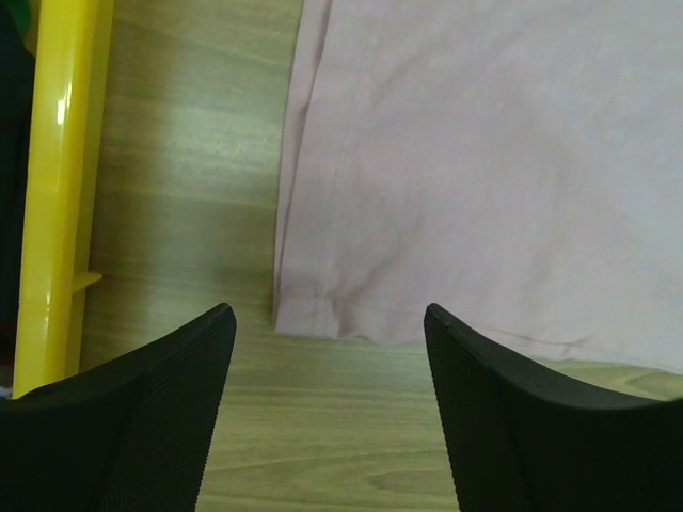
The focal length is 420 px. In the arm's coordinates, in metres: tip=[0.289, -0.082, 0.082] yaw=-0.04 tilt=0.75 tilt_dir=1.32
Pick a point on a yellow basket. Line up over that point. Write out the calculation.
Yellow basket: at (75, 27)
Spot straight below the gripper: (307, 279)
Gap right in the picture ≈ -0.076 m
Gap up in the picture ≈ 0.092 m
Picture right, in the arm's axes = (cos(yaw), sin(yaw)) = (cos(-0.04), sin(-0.04)) = (0.999, -0.040)
Picture up, in the arm's axes = (-sin(yaw), cos(yaw)) = (0.040, 0.999)
Move = gap right × picture right + gap up × picture up = -0.076 × (0.999, -0.040) + 0.092 × (0.040, 0.999) = (-0.072, 0.095) m
Goal = tip + move = (0.289, -0.082) + (-0.072, 0.095) = (0.217, 0.013) m
Distance to move = √((-0.072)² + 0.095²) = 0.119 m
Lined up to begin with (within 0.02 m)? 0.119 ≥ 0.02, so no
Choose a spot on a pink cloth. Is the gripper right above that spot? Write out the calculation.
Pink cloth: at (487, 171)
Spot straight below the gripper: (307, 279)
Gap right in the picture ≈ 0.095 m
Gap up in the picture ≈ 0.055 m
Picture right, in the arm's axes = (cos(yaw), sin(yaw)) = (cos(-0.04), sin(-0.04)) = (0.999, -0.040)
Picture up, in the arm's axes = (-sin(yaw), cos(yaw)) = (0.040, 0.999)
Move = gap right × picture right + gap up × picture up = 0.095 × (0.999, -0.040) + 0.055 × (0.040, 0.999) = (0.097, 0.051) m
Goal = tip + move = (0.289, -0.082) + (0.097, 0.051) = (0.386, -0.031) m
Distance to move = √(0.097² + 0.051²) = 0.110 m
Lined up (within 0.02 m)? 0.110 ≥ 0.02, so no
